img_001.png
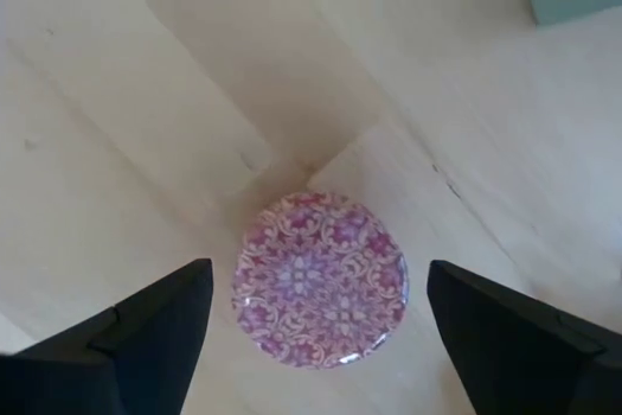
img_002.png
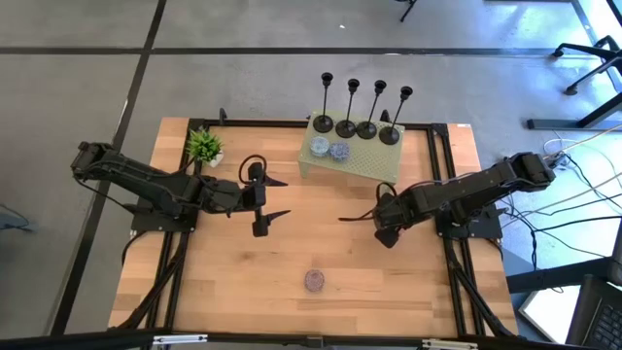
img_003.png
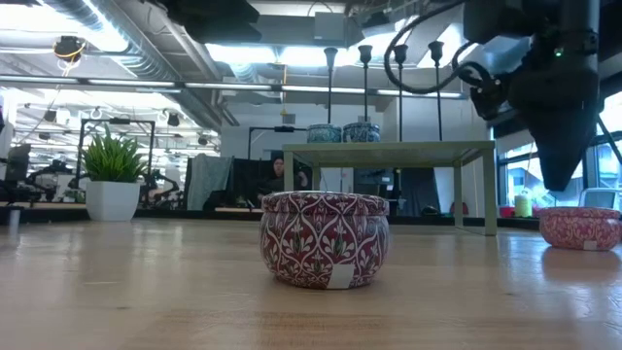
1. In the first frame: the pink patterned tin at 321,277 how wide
5.6 centimetres or so.
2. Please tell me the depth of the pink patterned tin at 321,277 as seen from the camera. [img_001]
Approximately 12.7 centimetres.
